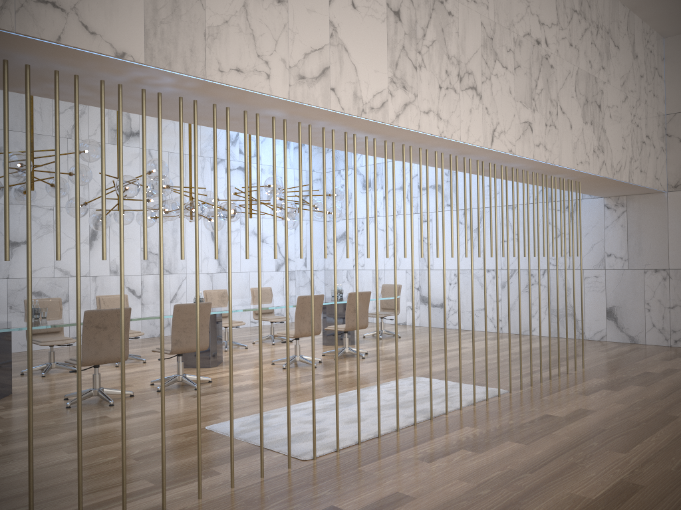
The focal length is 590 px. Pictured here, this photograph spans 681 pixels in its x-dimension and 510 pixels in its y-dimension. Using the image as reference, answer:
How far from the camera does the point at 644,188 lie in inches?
354

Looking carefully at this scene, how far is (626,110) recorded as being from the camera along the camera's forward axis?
27.1ft

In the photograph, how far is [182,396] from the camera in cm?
641

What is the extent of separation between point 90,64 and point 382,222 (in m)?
10.9

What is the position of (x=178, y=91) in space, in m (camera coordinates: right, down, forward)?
(-0.99, -1.00, 3.61)

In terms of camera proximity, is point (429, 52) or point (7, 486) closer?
point (7, 486)

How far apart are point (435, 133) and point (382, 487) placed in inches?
112

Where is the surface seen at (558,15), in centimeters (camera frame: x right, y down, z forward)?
(250, -275, 676)

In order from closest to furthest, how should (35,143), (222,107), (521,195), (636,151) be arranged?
(222,107) → (636,151) → (35,143) → (521,195)

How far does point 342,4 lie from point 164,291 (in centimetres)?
886

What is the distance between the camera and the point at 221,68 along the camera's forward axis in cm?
345

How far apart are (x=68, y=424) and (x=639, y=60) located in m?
8.83

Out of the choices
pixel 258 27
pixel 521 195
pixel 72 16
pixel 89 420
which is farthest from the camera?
pixel 521 195

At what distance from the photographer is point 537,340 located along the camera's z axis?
34.4ft

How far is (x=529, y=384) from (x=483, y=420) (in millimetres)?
1728

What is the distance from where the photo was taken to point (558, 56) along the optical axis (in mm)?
6720

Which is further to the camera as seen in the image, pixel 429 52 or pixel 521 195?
pixel 521 195

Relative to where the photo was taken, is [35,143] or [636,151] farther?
[35,143]

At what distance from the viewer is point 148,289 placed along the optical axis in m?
11.7

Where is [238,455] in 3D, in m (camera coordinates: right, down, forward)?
(-0.76, 1.50, 4.41)

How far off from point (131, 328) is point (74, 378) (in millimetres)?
3918

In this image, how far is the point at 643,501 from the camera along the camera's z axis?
137 inches

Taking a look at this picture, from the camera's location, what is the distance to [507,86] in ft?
19.2
